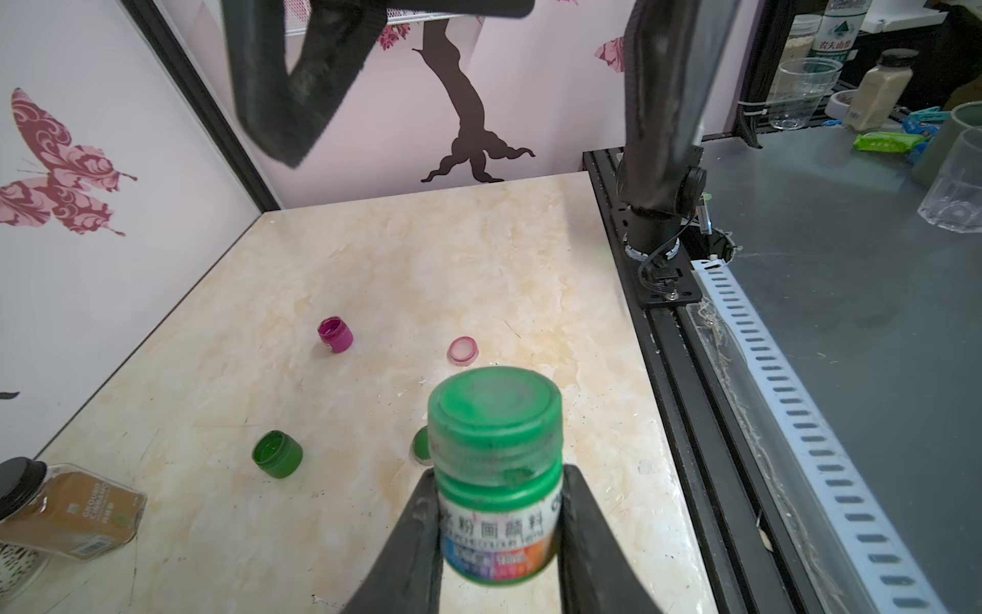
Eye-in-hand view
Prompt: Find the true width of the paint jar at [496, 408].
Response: about 1.1 in

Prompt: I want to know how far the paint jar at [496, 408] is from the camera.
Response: about 3.2 in

